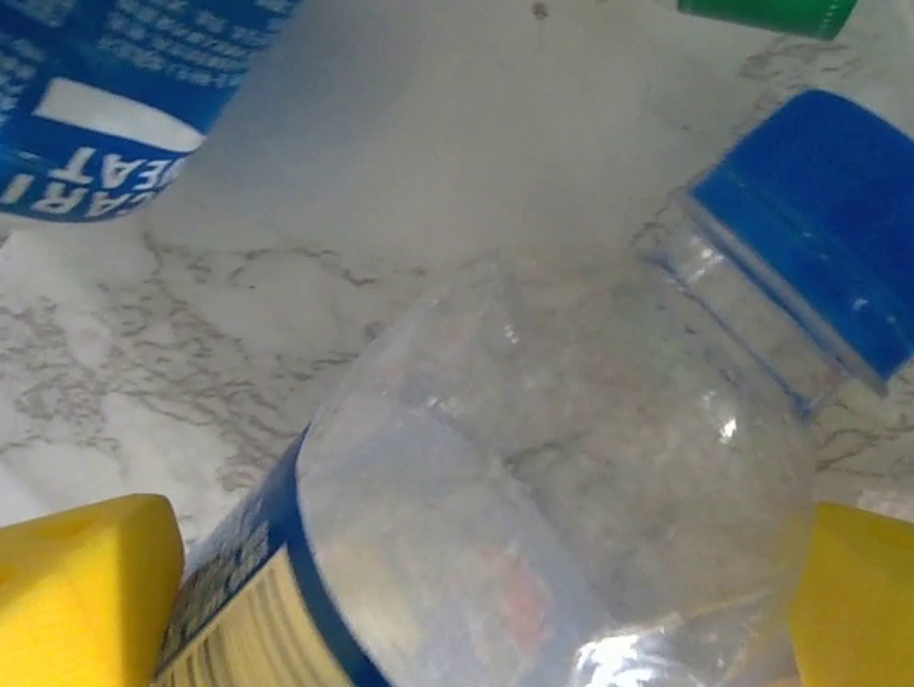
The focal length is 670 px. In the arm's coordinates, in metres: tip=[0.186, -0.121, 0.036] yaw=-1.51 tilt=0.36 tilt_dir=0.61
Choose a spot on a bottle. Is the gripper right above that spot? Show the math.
Bottle: pixel (531, 531)
Spot straight below the gripper: (476, 533)
Error right in the picture ≈ 0.010 m
Error up in the picture ≈ 0.011 m
Picture right, in the arm's axes = (cos(yaw), sin(yaw)) = (cos(-1.51), sin(-1.51)) = (0.061, -0.998)
Picture up, in the arm's axes = (-sin(yaw), cos(yaw)) = (0.998, 0.061)
Move = error right × picture right + error up × picture up = 0.010 × (0.061, -0.998) + 0.011 × (0.998, 0.061) = (0.012, -0.009) m
Goal = tip + move = (0.186, -0.121) + (0.012, -0.009) = (0.198, -0.130) m
Length of the move = √(0.012² + (-0.009)²) = 0.015 m
Lined up (within 0.02 m)? 0.015 < 0.02, so yes
